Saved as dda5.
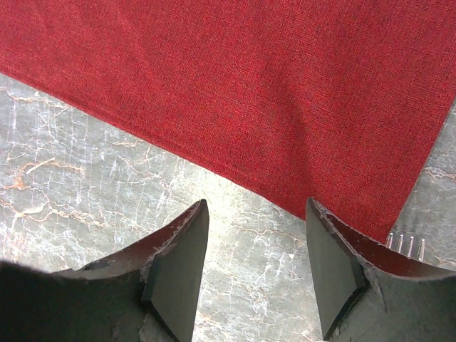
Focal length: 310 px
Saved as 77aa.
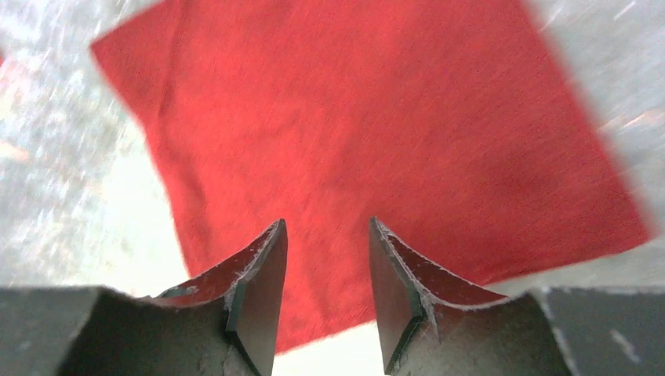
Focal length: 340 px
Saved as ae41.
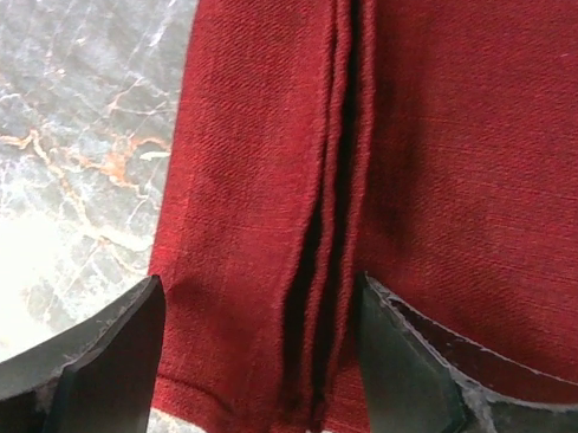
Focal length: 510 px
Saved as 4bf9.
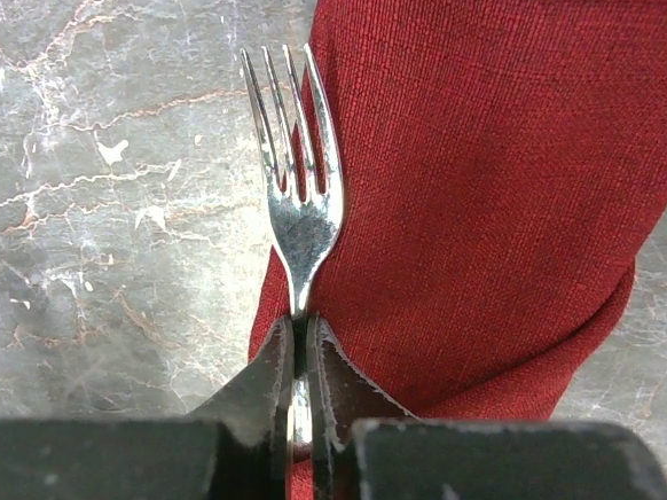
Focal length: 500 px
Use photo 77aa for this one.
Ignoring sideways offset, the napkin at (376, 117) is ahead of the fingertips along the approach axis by 7 cm.
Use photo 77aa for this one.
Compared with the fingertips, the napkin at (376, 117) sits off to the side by 3 cm to the right.
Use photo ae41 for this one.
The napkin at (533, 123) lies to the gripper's right.
